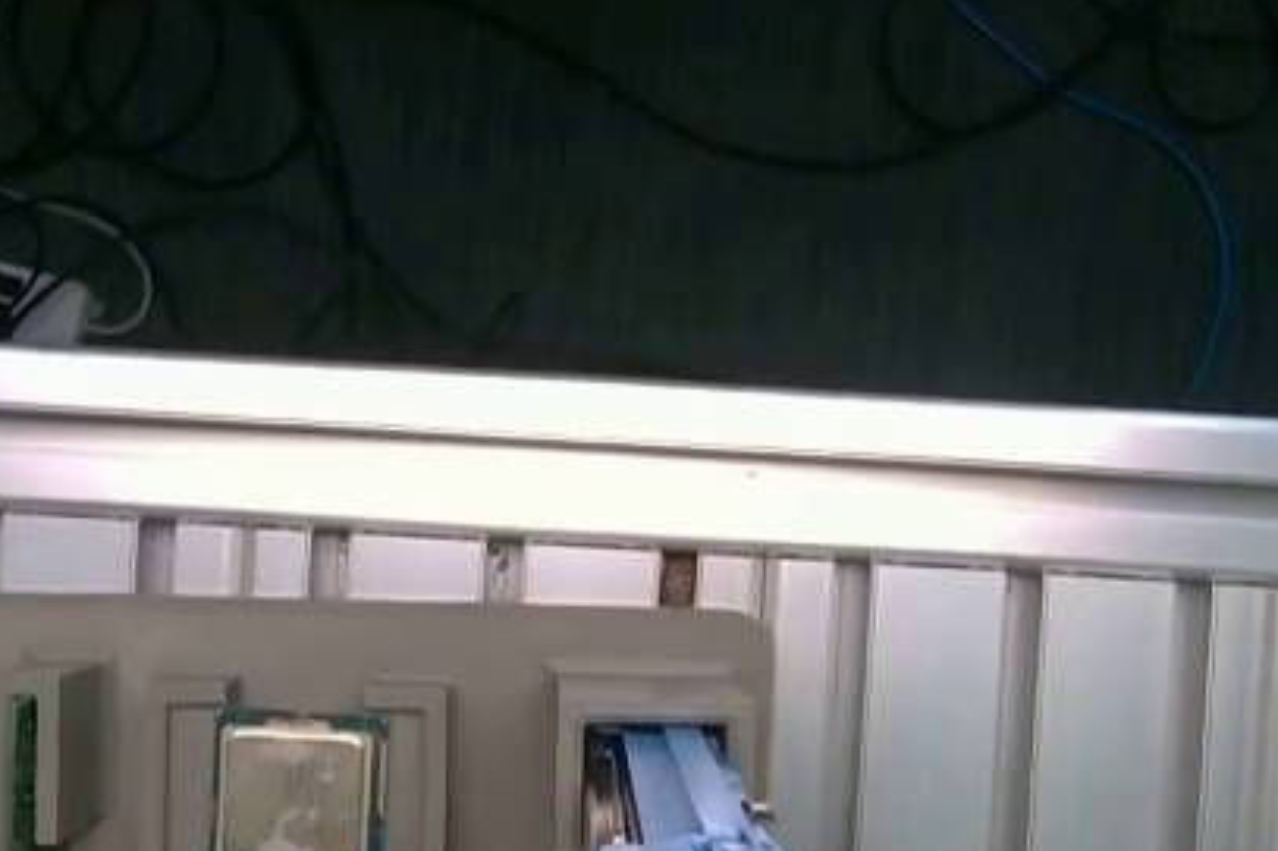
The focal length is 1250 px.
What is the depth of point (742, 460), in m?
0.284
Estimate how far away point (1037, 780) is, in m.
0.284
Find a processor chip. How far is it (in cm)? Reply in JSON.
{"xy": [293, 777], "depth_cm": 26.3}
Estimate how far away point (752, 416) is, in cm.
28.2
